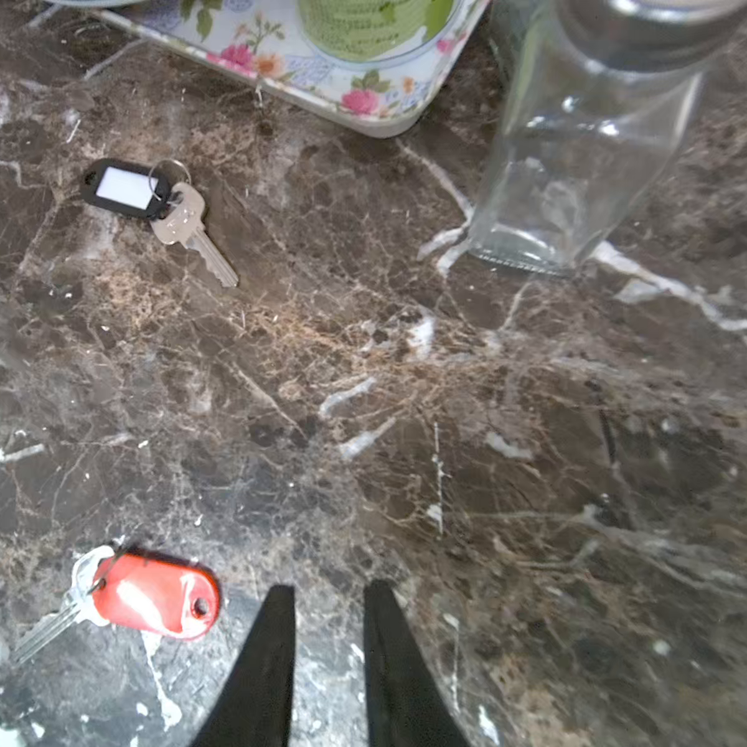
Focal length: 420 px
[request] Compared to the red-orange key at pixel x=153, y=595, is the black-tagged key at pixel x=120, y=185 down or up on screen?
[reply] up
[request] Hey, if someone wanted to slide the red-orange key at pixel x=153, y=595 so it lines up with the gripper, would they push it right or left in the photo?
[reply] right
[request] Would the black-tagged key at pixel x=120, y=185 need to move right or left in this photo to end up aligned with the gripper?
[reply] right
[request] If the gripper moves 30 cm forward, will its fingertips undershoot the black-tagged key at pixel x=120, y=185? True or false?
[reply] false
